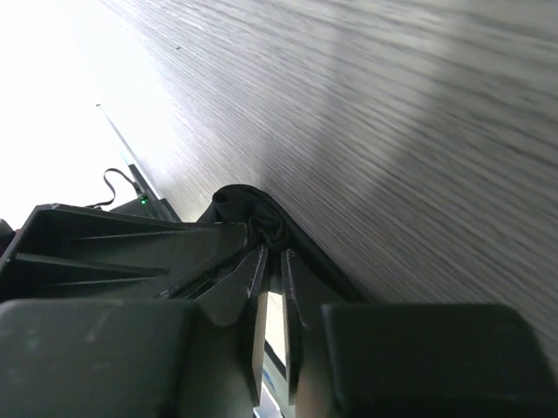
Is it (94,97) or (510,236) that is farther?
(94,97)

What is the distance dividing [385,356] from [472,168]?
47 mm

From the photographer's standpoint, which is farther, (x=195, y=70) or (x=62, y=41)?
(x=62, y=41)

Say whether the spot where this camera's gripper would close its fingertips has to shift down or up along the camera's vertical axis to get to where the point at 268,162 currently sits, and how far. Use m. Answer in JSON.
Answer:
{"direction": "up", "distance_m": 0.036}

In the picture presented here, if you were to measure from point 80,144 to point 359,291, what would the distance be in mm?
759

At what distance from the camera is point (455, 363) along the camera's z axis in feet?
0.101

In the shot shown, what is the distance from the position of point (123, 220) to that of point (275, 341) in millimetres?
182

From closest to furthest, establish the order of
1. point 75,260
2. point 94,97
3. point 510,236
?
point 510,236, point 75,260, point 94,97

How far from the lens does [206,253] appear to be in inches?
5.20

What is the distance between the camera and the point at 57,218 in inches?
5.07

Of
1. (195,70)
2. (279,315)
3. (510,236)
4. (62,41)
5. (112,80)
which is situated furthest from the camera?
(62,41)

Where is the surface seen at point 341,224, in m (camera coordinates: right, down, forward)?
(0.020, 0.005, 0.112)

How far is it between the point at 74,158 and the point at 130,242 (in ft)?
2.332

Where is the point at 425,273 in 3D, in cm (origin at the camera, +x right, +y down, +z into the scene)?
(3.8, 1.7, 8.8)

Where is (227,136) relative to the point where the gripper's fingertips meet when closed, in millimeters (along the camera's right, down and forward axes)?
(-22, -52, 11)

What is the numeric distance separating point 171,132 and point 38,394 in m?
0.243

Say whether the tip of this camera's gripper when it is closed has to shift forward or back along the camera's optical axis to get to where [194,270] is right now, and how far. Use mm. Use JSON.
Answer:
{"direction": "back", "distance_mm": 24}

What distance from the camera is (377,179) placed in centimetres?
8.8

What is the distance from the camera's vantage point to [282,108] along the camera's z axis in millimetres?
110

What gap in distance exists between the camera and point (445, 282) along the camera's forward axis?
8.4 centimetres

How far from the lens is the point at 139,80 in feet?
0.869

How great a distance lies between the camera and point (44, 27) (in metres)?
0.554

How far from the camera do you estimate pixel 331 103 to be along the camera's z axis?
0.090 meters

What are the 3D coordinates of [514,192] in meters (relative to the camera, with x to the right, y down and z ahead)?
(0.041, -0.003, 0.059)

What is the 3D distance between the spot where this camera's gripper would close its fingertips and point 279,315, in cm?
9.5

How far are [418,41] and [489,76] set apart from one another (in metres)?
0.014
